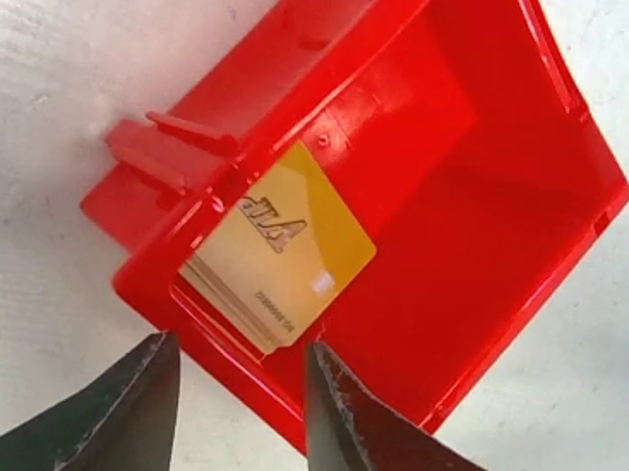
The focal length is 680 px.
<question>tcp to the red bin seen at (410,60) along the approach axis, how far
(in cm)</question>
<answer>15.1 cm</answer>
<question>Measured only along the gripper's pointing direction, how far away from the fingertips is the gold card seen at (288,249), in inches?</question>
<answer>3.4 in</answer>
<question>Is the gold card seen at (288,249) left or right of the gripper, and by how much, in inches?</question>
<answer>Right: 0.6 in</answer>
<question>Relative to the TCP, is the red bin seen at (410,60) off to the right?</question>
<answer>Yes</answer>
